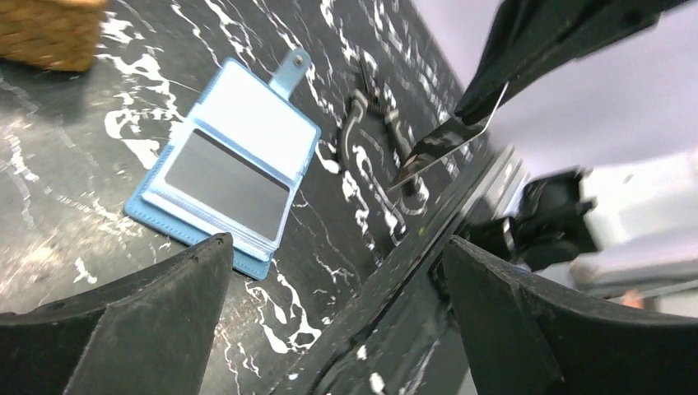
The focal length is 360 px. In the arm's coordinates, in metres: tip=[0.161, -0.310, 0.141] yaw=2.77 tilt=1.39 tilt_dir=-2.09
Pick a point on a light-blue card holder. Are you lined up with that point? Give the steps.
Light-blue card holder: pixel (207, 119)
Going straight down, the gripper lands at: (214, 292)
Error right in the image ≈ -0.033 m
Error up in the image ≈ 0.120 m
Image right, in the arm's axes = (cos(yaw), sin(yaw)) = (cos(2.77), sin(2.77)) = (-0.932, 0.363)
Image up, in the arm's axes = (-sin(yaw), cos(yaw)) = (-0.363, -0.932)
Move = error right × image right + error up × image up = -0.033 × (-0.932, 0.363) + 0.120 × (-0.363, -0.932) = (-0.013, -0.124) m
Goal = tip + move = (0.161, -0.310) + (-0.013, -0.124) = (0.148, -0.434) m
Distance to move = √((-0.013)² + (-0.124)²) = 0.125 m
Lined up (within 0.02 m)? 0.125 ≥ 0.02, so no
